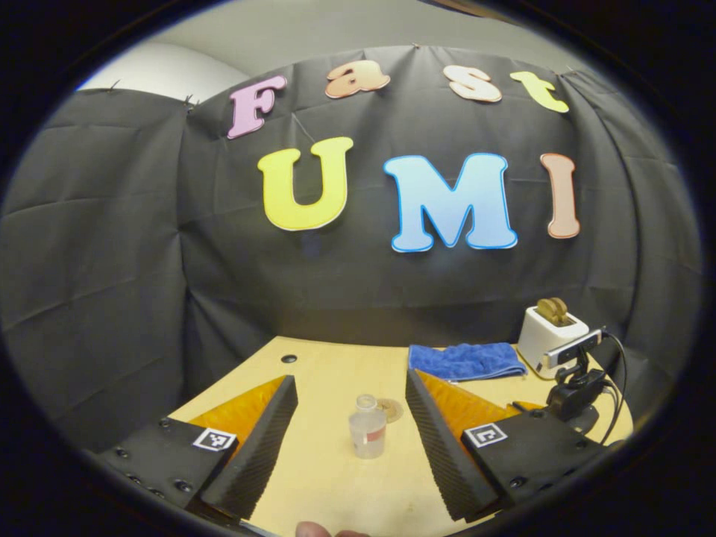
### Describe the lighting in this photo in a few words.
Bright, fairly even indoor lighting.

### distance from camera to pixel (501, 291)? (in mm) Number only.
656

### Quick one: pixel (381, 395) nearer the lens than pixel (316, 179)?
yes

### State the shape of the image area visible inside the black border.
Rounded, like a fisheye circle cropped at top and bottom.

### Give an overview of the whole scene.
A two-jawed gripper reaches over a light wooden table toward a small clear bottle, with a blue cloth, a white toaster-like appliance and a camera on a stand to the right. Dark fabric hangs behind the table, decorated with large colorful letters that read "Fast UMI".

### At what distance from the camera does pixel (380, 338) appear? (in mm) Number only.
772

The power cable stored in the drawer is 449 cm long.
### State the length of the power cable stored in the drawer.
The power cable stored in the drawer is 449 cm long.

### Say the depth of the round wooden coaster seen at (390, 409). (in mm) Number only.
488

